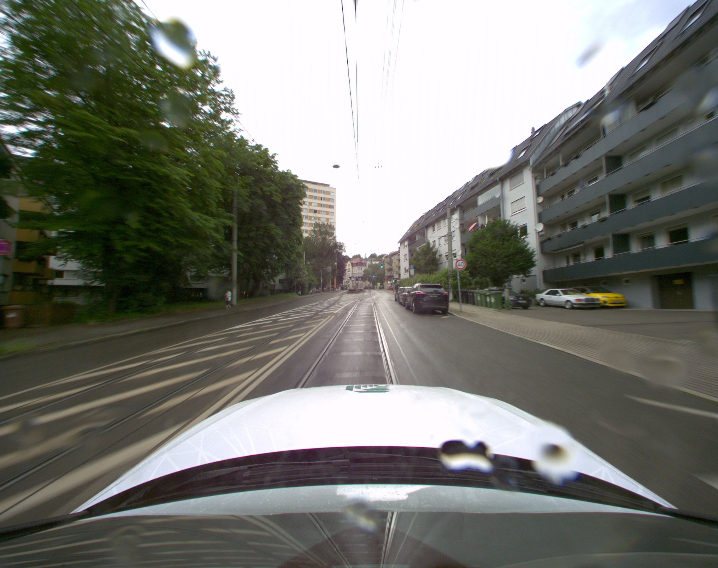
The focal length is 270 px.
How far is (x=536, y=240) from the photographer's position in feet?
84.1

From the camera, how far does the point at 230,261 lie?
2840 cm

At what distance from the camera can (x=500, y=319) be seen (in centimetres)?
1163

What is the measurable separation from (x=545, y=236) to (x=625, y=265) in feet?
29.5

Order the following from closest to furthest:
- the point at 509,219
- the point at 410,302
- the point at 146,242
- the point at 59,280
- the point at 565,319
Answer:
1. the point at 565,319
2. the point at 146,242
3. the point at 410,302
4. the point at 509,219
5. the point at 59,280

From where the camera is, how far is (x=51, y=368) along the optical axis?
574 centimetres

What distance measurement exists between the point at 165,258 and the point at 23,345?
7.80 metres

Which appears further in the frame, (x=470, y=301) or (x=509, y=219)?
(x=509, y=219)

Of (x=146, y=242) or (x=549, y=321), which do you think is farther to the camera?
(x=146, y=242)

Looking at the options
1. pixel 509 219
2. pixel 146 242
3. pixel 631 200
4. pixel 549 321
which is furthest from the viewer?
pixel 509 219

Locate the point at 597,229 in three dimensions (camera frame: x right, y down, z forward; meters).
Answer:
(16.79, -3.75, 19.30)

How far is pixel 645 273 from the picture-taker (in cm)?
1742

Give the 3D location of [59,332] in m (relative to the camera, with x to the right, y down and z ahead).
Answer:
(-11.44, 1.87, 10.10)

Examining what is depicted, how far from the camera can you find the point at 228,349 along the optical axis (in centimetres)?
694

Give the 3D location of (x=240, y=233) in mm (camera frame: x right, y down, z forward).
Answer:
(-11223, -4419, 24453)

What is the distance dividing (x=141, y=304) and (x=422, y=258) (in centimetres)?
3438

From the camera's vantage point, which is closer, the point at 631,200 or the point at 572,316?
the point at 572,316

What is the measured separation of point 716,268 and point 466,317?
13.4 m

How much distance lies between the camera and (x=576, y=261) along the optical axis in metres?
25.7

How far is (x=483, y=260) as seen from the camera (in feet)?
76.0

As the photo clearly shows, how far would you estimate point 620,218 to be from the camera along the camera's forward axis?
57.3 feet

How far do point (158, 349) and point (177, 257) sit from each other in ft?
28.0

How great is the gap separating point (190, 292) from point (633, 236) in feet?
188
